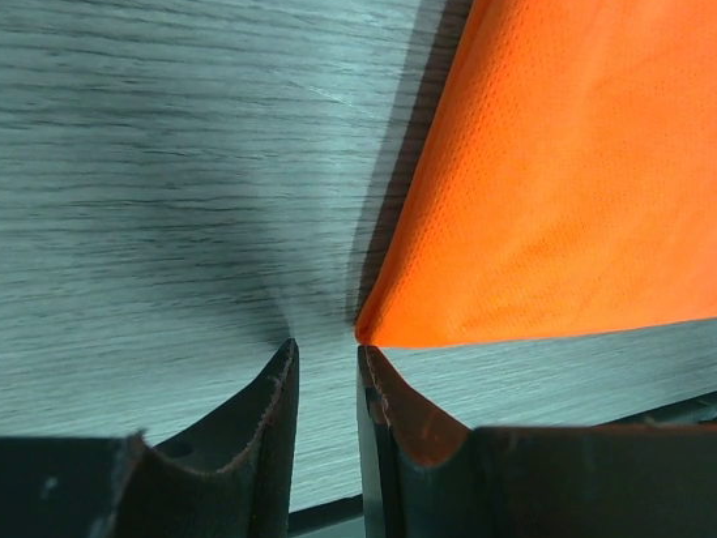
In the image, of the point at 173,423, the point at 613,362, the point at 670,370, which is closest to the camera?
the point at 173,423

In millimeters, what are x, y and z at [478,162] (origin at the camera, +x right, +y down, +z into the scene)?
(29, -26, 128)

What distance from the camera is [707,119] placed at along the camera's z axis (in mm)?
158

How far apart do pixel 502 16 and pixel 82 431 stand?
0.145 meters

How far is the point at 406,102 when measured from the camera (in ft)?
0.390

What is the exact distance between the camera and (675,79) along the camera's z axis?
0.143m

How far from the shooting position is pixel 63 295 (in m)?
0.110

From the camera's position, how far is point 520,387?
0.224 meters

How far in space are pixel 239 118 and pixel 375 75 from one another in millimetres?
31

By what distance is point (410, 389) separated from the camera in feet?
0.334

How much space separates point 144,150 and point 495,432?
9.0cm

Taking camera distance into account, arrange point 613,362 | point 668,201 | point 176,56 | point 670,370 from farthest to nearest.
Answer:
1. point 670,370
2. point 613,362
3. point 668,201
4. point 176,56

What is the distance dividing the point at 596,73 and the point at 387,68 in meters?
0.055

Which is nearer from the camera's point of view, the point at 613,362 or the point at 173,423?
the point at 173,423

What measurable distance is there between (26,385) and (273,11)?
0.102m

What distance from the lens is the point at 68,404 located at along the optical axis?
127 millimetres

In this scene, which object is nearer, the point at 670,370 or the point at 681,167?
the point at 681,167

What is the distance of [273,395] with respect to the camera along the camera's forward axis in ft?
0.319

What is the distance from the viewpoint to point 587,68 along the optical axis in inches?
4.93

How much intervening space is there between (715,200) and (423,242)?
119mm

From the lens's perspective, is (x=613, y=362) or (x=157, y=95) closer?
(x=157, y=95)

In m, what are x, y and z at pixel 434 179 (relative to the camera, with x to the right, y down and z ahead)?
(0.019, -0.022, 0.128)

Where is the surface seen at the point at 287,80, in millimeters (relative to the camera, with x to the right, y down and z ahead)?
(-14, -38, 104)
